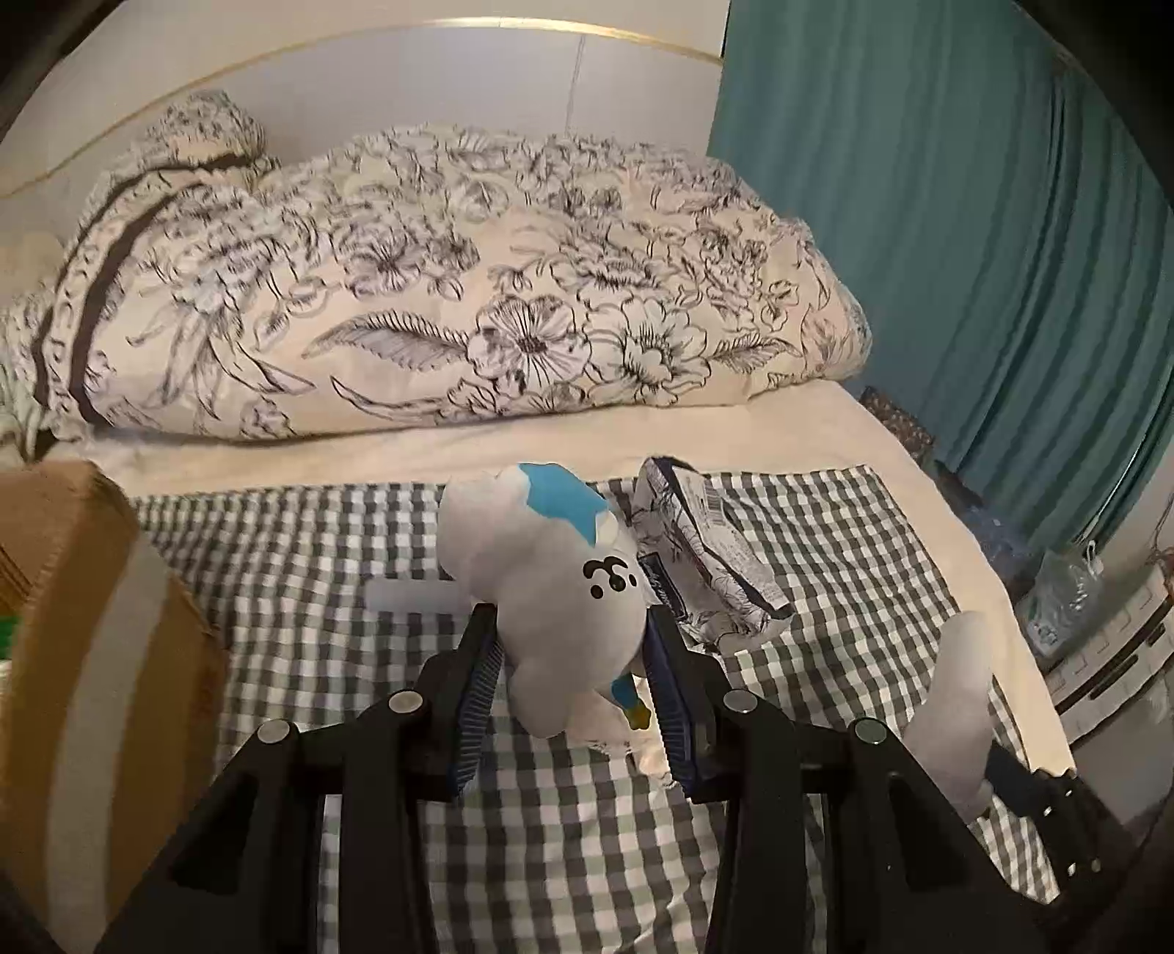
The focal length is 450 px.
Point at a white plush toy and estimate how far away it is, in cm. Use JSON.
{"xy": [532, 541], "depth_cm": 10.5}
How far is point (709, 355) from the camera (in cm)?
41.9
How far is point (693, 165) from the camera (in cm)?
52.3
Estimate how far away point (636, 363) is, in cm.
39.5
